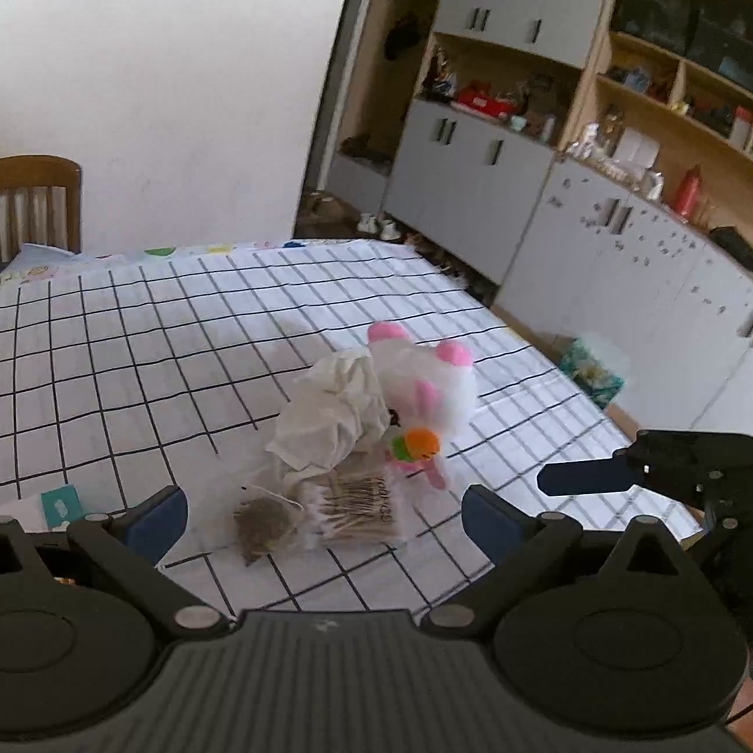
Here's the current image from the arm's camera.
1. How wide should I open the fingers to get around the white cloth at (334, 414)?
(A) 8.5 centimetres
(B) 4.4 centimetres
A
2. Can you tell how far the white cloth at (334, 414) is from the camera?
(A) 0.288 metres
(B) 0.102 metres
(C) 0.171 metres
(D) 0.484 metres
A
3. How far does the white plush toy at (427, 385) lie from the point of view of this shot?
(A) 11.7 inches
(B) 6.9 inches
A
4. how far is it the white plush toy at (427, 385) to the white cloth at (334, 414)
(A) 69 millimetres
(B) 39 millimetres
A
